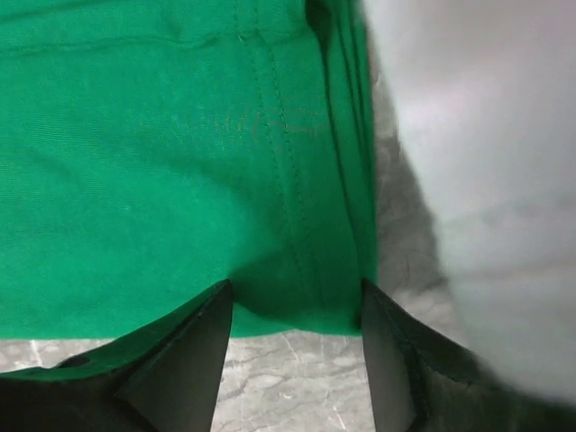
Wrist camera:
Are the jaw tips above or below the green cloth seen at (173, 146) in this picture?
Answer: Below.
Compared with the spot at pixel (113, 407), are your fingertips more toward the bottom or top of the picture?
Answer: Top.
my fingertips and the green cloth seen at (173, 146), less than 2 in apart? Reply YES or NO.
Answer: NO.
